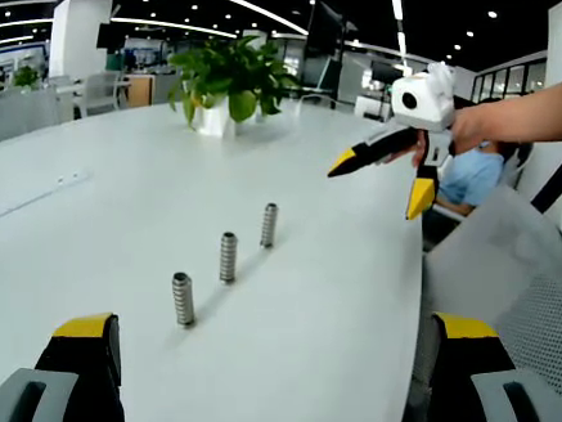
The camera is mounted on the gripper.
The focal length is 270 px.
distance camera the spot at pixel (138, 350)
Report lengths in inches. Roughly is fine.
The spot at pixel (138, 350) sits about 7 inches away.
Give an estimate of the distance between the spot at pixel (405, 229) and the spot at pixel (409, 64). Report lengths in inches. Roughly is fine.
Around 243 inches.
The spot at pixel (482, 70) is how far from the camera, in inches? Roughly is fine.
161 inches, roughly.
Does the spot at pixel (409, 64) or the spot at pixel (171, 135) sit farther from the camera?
My answer is the spot at pixel (409, 64).
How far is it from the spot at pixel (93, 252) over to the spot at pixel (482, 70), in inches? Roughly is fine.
They're about 265 inches apart.
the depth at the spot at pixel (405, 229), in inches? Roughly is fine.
About 17 inches.
